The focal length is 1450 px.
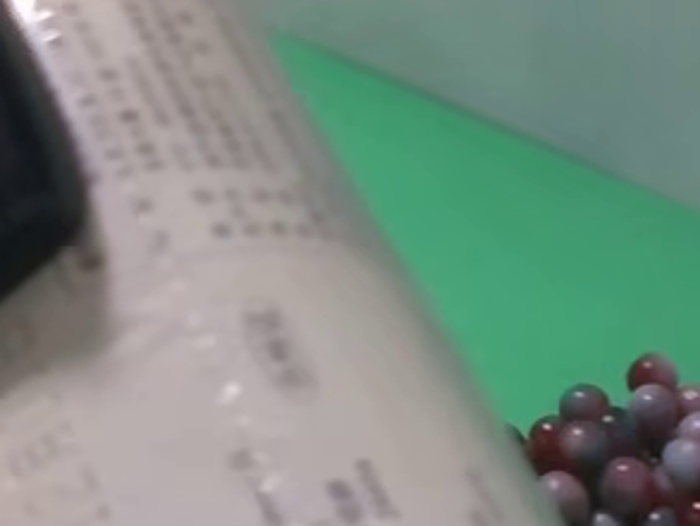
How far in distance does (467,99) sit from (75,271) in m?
0.710

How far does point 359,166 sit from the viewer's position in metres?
0.784

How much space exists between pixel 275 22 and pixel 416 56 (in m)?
0.127

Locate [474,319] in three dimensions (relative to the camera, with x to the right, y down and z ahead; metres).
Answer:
(0.056, 0.026, 0.662)

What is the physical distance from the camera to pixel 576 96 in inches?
29.10

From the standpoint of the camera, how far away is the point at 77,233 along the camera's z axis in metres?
0.109

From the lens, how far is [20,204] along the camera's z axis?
0.106 meters

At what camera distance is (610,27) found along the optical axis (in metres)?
0.697

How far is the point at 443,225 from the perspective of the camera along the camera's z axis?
0.727 meters

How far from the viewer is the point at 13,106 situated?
0.107 meters

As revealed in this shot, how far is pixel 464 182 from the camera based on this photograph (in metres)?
0.757

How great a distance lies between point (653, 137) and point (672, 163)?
0.016 m

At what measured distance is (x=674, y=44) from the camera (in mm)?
670

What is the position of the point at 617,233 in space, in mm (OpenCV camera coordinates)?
(127, -14, 703)

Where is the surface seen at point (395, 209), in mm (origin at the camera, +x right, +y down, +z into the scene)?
(23, -27, 744)
